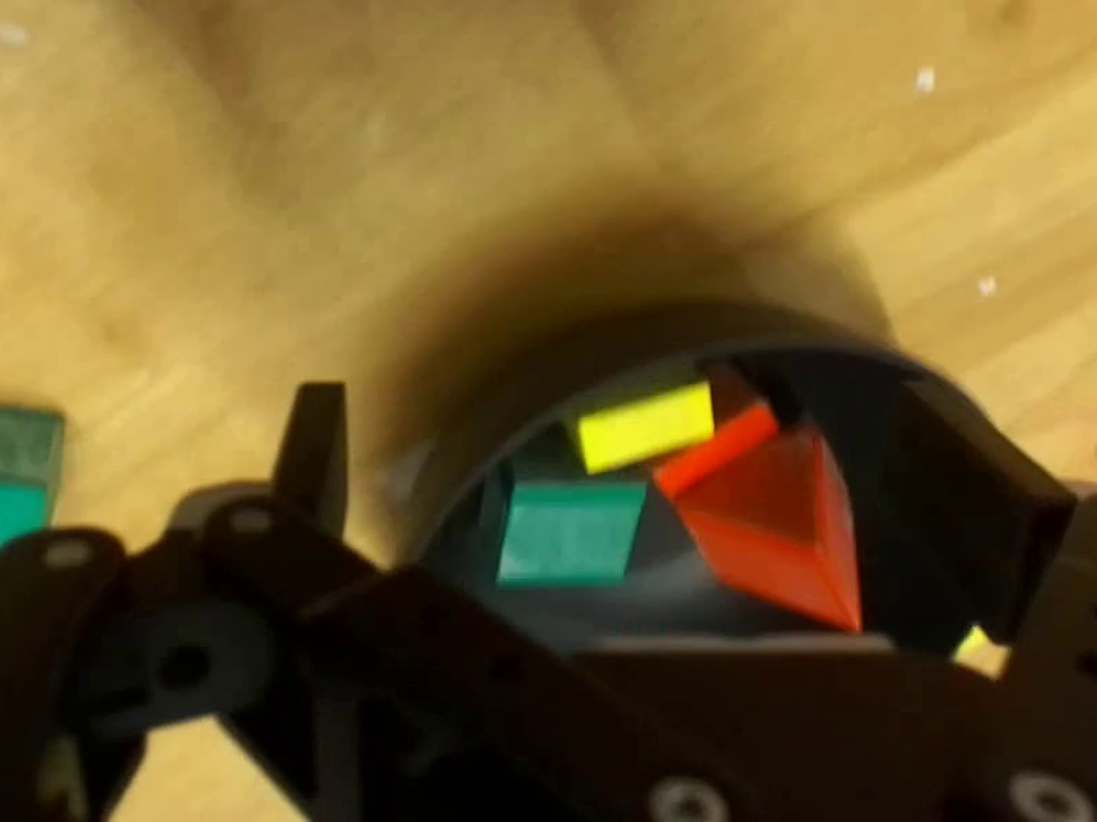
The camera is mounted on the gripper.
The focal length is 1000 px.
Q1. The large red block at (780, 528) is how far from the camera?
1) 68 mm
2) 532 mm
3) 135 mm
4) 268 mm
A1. 4

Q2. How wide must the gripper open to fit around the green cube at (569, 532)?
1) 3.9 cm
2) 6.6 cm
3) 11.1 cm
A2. 1

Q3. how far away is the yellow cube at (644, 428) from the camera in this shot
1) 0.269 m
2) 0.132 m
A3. 1

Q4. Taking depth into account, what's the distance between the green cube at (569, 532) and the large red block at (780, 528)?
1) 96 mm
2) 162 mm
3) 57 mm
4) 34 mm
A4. 3

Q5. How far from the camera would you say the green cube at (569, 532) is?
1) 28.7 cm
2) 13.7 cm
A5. 1

